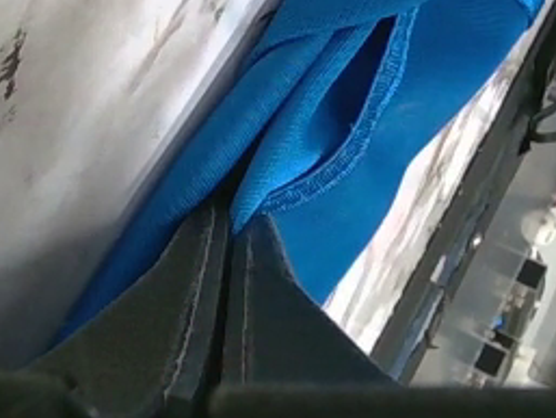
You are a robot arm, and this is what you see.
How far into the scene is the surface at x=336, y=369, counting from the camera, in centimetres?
Approximately 8.1 centimetres.
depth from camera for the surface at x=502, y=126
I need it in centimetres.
45.2 centimetres or so.
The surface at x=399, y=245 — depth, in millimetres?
That's 331 millimetres.
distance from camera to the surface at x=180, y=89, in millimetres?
I'd say 129 millimetres.
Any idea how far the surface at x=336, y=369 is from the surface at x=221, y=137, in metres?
Somewhere around 0.062 metres.
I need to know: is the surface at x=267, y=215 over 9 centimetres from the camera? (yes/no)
yes
